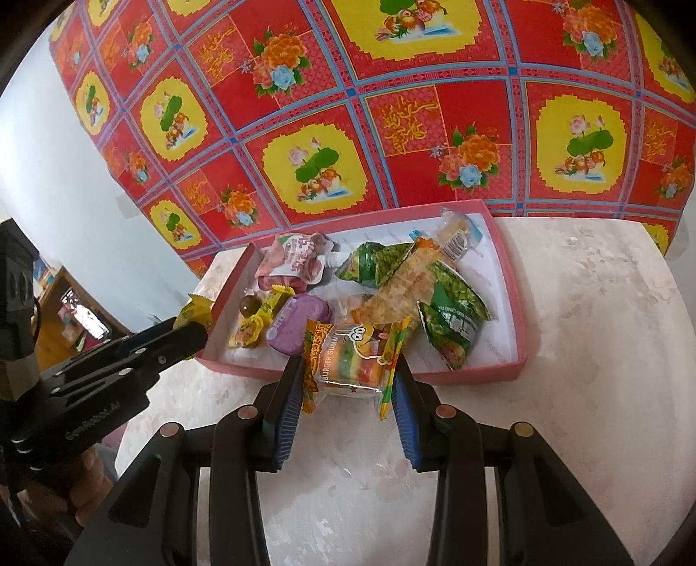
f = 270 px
farther from camera: the point at (365, 318) or the burger gummy packet at (354, 359)?

point at (365, 318)

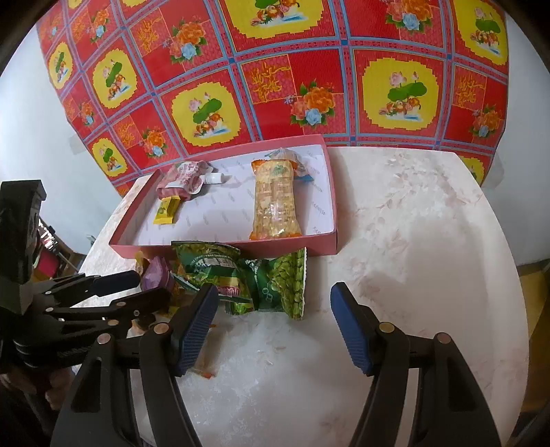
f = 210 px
farther from camera: the pink shallow box at (323, 241) or the point at (273, 102)?

point at (273, 102)

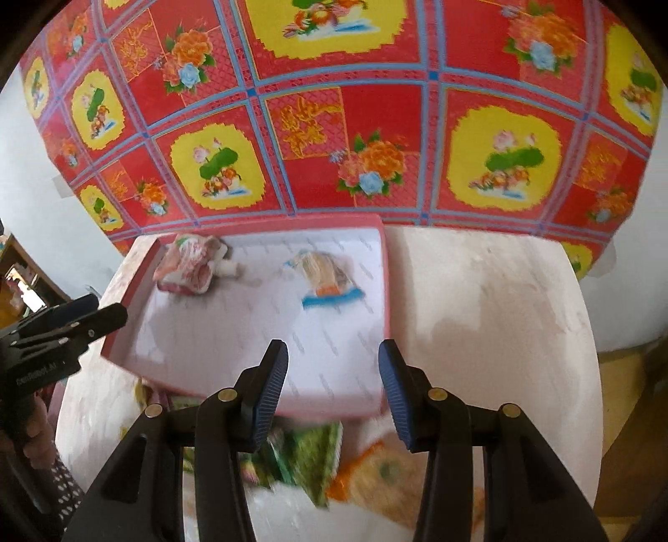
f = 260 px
farther from camera: the point at (471, 178) or the point at (484, 352)?

point at (471, 178)

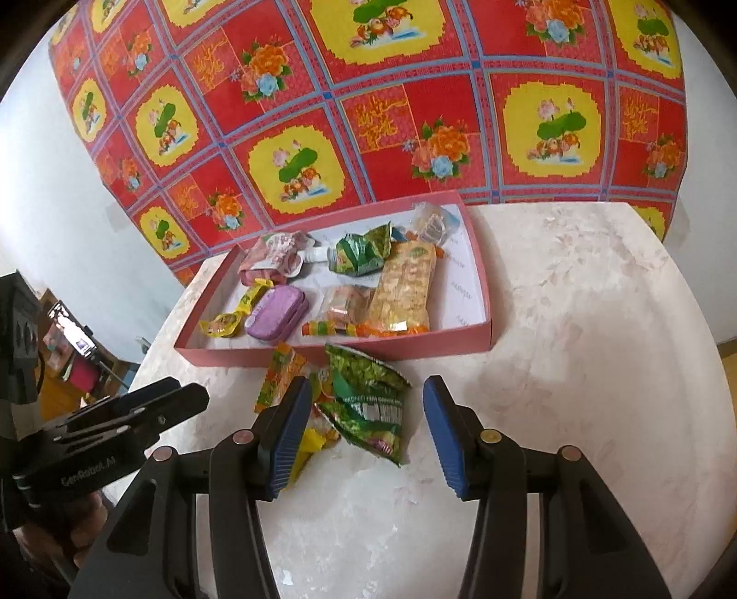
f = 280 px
farther from camera: the orange-yellow packet at (279, 376) or the green snack bag at (369, 401)?

orange-yellow packet

